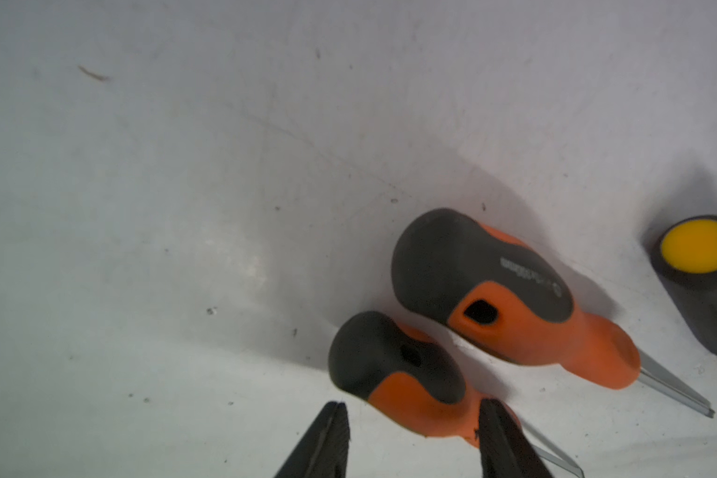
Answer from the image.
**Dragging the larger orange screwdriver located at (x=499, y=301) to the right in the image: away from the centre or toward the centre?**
Away from the centre.

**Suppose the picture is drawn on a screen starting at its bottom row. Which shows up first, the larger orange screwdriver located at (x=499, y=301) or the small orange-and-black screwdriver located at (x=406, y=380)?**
The small orange-and-black screwdriver.

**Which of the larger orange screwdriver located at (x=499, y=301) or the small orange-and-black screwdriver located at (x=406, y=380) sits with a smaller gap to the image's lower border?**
The small orange-and-black screwdriver.

